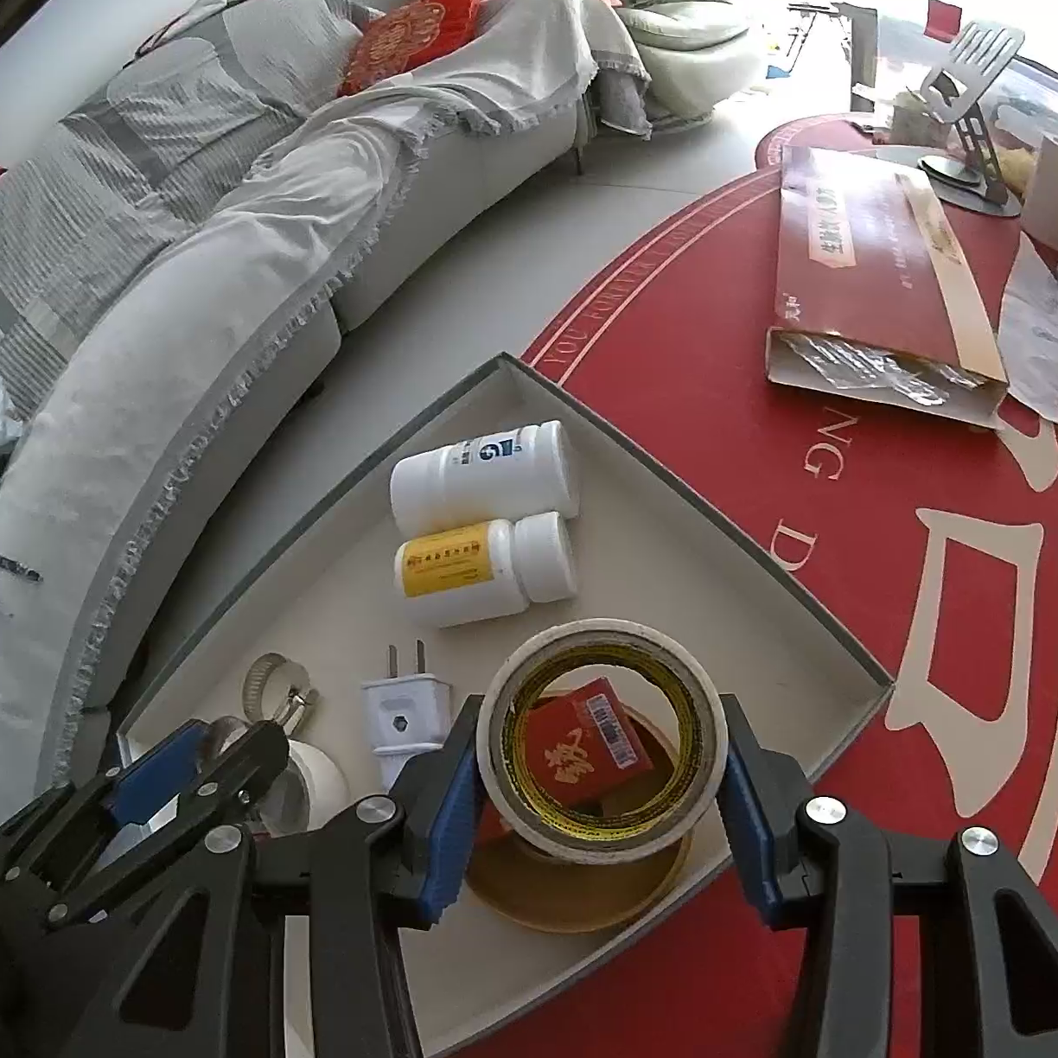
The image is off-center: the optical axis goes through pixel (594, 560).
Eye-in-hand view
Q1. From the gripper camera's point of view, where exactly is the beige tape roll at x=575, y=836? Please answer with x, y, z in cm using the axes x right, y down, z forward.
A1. [-0.5, 5.1, 9.3]

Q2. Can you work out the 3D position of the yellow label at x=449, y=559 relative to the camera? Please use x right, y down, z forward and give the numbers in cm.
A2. [-5.1, -0.4, 17.6]

